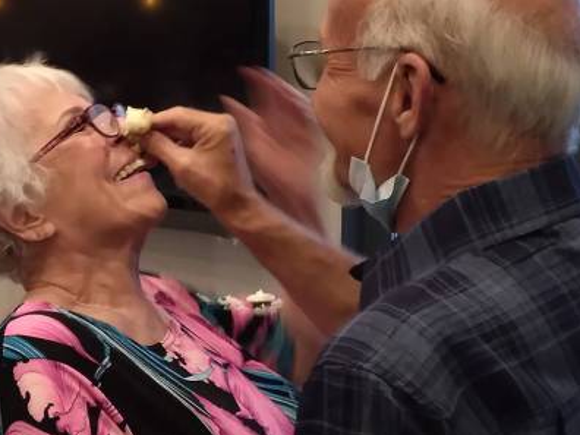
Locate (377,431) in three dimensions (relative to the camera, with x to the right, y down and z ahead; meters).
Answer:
(0.06, 0.15, 0.65)

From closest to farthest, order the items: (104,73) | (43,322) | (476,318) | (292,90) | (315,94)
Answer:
(476,318) < (315,94) < (43,322) < (292,90) < (104,73)

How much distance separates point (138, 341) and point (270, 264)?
0.81 ft

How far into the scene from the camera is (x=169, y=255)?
3113mm

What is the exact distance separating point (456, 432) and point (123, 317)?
76 centimetres

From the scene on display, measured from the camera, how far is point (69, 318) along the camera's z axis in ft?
3.83

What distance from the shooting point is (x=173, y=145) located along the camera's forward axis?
137cm

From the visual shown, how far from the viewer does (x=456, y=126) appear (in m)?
0.81

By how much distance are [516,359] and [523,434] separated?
0.06 meters

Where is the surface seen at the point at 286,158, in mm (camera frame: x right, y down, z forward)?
(-6, -103, 1611)

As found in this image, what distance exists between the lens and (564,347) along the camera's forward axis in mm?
716

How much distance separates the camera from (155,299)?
58.9 inches

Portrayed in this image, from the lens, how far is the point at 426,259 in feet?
2.54

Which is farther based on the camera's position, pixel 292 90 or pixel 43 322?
pixel 292 90

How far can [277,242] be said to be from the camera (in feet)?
4.60

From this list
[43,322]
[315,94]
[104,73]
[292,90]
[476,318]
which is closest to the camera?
[476,318]

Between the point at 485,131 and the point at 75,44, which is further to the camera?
the point at 75,44

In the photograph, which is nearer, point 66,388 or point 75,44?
point 66,388

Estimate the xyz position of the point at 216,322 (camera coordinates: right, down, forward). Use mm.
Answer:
(-128, 182, 1586)

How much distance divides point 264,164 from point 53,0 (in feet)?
5.47

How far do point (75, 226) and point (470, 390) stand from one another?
0.81 m

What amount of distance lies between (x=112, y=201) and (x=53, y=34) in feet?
5.96

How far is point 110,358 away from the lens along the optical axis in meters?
1.15
